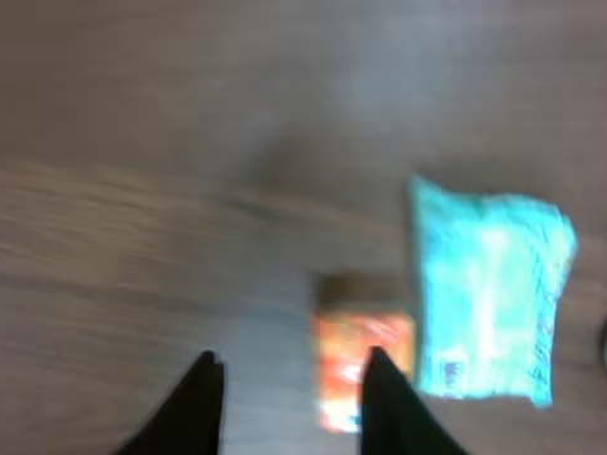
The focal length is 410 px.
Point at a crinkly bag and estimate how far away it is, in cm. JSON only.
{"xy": [497, 245], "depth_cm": 20.2}
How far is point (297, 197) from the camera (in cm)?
23.7
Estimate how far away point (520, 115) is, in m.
0.22
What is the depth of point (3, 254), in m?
0.26
